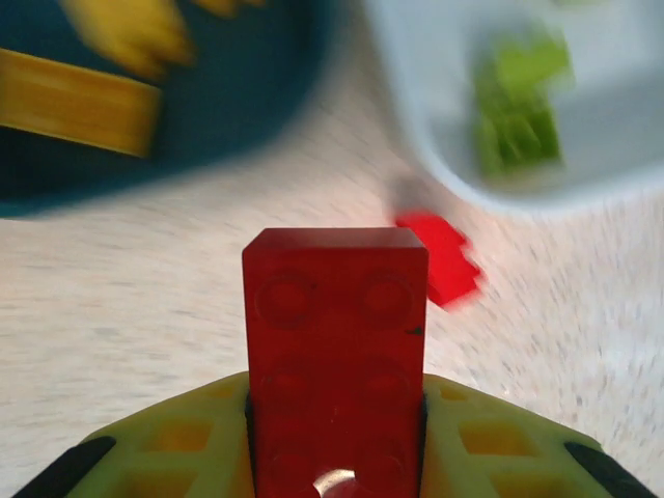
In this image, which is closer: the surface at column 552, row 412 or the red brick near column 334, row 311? The red brick near column 334, row 311
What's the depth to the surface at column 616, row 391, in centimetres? About 22.2 centimetres
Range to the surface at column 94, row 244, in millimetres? About 201 millimetres
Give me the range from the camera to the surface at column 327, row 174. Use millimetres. About 205 millimetres
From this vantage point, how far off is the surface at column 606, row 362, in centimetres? About 22.1 centimetres
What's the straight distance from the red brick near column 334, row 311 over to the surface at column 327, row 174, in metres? About 0.148 metres
